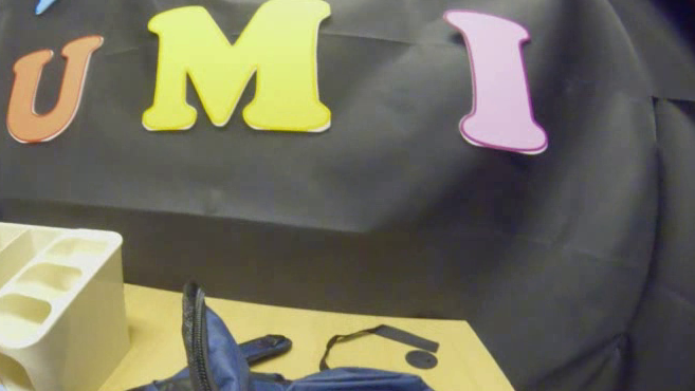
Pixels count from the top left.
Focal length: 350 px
[INFO] viewer distance to point (524, 281) (centimetres): 64
[INFO] point (67, 44) depth from viewpoint (centimetres): 58
[INFO] 3D distance between point (67, 44) and point (60, 277) (centimetres): 71
[INFO] direct distance point (115, 167)–point (119, 136) (centimetres): 8
